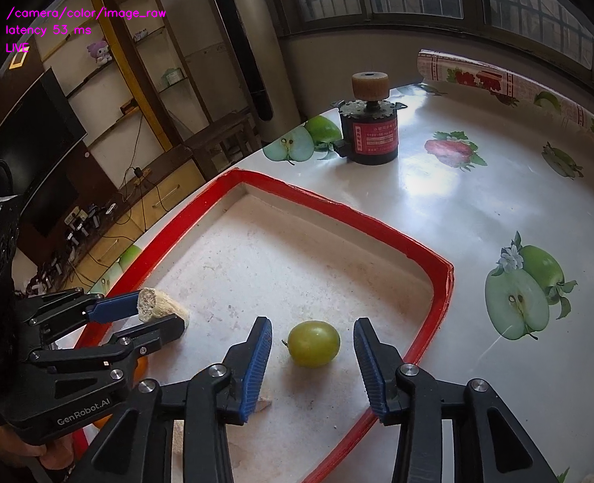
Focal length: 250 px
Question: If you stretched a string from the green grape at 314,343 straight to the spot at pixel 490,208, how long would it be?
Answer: 18.7 cm

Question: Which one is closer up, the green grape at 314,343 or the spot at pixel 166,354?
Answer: The green grape at 314,343

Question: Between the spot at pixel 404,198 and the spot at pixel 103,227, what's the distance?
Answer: 181.0 cm

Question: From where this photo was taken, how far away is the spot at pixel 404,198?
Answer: 19.6 cm

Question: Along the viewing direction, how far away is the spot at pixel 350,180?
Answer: 22.7 cm

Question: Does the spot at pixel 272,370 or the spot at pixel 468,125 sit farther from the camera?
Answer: The spot at pixel 468,125

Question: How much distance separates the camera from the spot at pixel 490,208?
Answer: 16.5 cm

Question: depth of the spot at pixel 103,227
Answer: 130.5 cm

